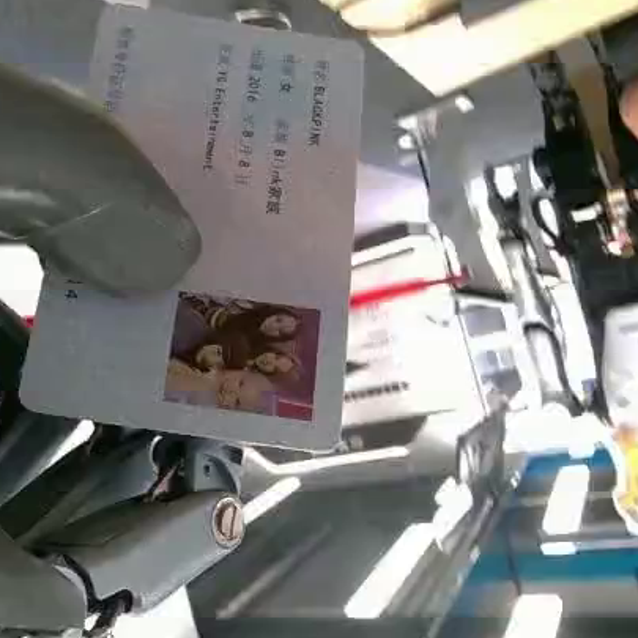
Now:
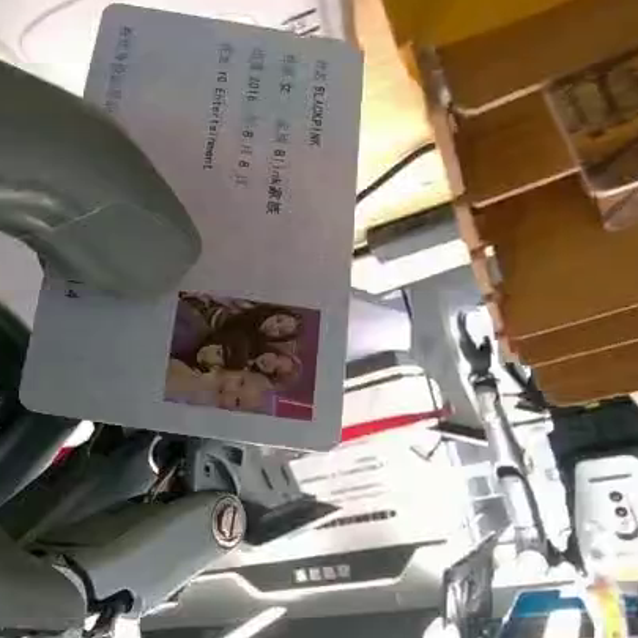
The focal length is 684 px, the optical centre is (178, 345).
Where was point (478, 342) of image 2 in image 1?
[506, 197]
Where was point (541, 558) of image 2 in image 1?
[564, 410]
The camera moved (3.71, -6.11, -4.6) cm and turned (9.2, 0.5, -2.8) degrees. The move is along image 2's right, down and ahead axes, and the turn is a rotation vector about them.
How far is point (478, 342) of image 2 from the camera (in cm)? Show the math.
In image 1: (506, 197)
Lens distortion: small
With the camera's turn undone = (506, 197) rotated by (-9.2, -0.5, 2.8) degrees = (496, 325)
Disparity in x = 496 − 478 = 18 px
Pixels from centre = 496 − 178 = 318 px
Depth = (focal length × move right − pixels from centre × move ahead) ÷ disparity = (684 × 3.71 − 318 × (-4.6)) ÷ 18 = (2537.64 − (-1462.8)) ÷ 18 = 4000.44 ÷ 18 = 222.2 cm
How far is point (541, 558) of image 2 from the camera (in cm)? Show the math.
In image 1: (564, 410)
Lens distortion: small
With the camera's turn undone = (564, 410) rotated by (-9.2, -0.5, 2.8) degrees = (562, 542)
Disparity in x = 562 − 541 = 21 px
Pixels from centre = 562 − 178 = 384 px
Depth = (focal length × move right − pixels from centre × move ahead) ÷ disparity = (684 × 3.71 − 384 × (-4.6)) ÷ 21 = (2537.64 − (-1766.4)) ÷ 21 = 4304.04 ÷ 21 = 205.0 cm
